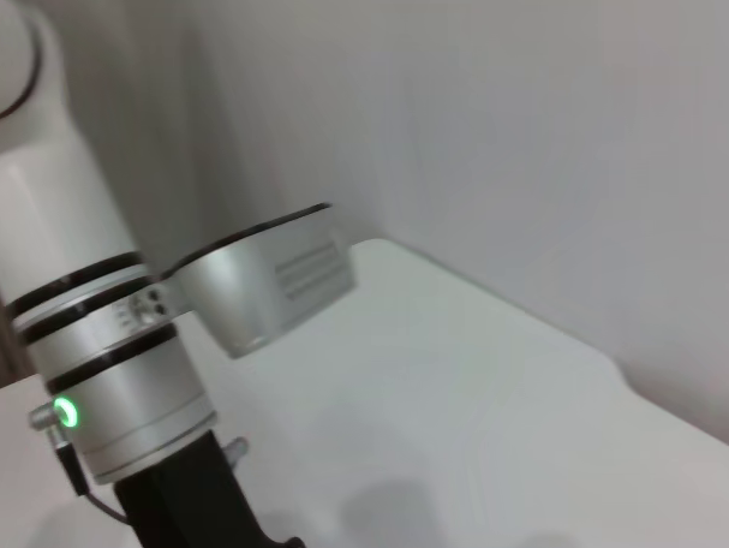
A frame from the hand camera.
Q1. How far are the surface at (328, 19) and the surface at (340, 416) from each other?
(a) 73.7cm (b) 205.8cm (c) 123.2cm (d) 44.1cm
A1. d

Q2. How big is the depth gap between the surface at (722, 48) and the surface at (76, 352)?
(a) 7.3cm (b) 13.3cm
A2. b

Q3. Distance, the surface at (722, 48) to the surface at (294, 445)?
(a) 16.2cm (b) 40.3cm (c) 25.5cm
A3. b

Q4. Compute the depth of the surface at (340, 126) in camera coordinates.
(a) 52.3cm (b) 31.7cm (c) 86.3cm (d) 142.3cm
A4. c

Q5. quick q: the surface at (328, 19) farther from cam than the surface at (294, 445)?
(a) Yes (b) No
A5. a

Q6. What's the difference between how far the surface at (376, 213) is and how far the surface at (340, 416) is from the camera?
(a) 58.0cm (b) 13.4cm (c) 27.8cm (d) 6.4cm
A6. c

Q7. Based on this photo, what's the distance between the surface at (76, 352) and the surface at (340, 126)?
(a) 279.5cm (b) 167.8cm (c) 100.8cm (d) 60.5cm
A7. d

